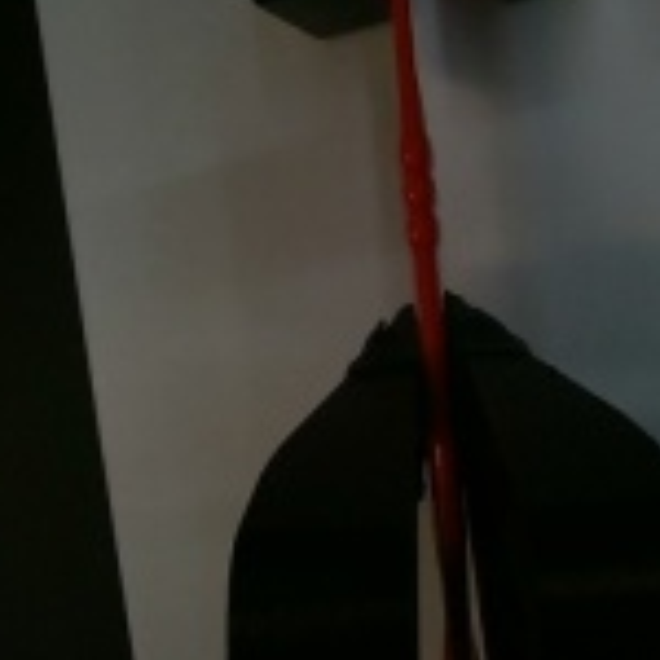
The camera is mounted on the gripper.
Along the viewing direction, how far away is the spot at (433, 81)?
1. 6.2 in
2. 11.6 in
1

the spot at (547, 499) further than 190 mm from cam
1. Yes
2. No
2

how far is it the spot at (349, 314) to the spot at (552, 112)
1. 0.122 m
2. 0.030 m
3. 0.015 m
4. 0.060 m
4

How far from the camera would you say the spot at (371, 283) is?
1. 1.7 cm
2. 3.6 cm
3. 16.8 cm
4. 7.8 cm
3

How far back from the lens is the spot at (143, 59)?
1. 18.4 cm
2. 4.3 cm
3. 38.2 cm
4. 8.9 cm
1

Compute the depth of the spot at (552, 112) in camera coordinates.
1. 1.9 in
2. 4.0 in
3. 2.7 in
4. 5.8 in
4

